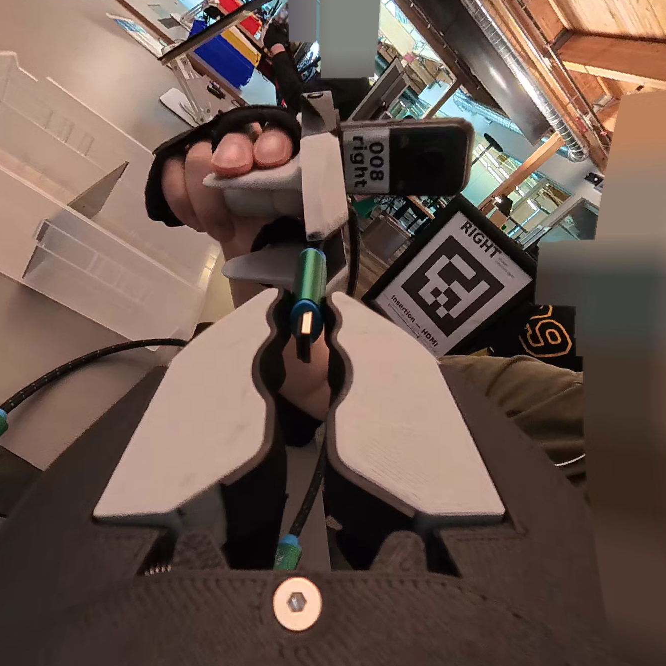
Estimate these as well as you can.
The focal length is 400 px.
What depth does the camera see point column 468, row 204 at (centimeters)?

81.6 centimeters

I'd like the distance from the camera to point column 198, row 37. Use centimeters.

86.7 centimeters

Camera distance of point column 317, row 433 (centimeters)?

51.2 centimeters

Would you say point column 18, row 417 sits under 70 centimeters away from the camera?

yes

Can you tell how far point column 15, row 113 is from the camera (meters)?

0.425 meters

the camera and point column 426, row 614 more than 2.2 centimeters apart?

yes

